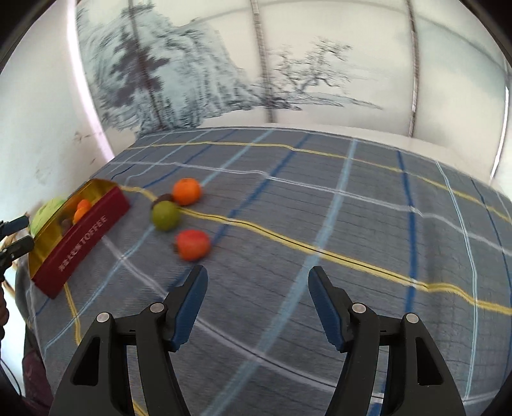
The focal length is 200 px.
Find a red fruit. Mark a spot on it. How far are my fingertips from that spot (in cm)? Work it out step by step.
Where the fingertips would meet: pixel (258, 271), depth ≈ 12.9 cm
Red fruit: pixel (192, 244), depth ≈ 18.4 cm
Forward = object depth − fingertip depth = 18.4 − 12.9 = 5.5 cm
Right of the fingertips ≈ -6.3 cm
Down from the fingertips ≈ -0.9 cm
Straight-line distance = √(forward² + right² + down²) = √(5.5² + (-6.3)² + (-0.9)²) = 8.4 cm
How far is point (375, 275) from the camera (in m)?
0.15
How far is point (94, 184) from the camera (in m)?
0.34
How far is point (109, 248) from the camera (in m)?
0.23
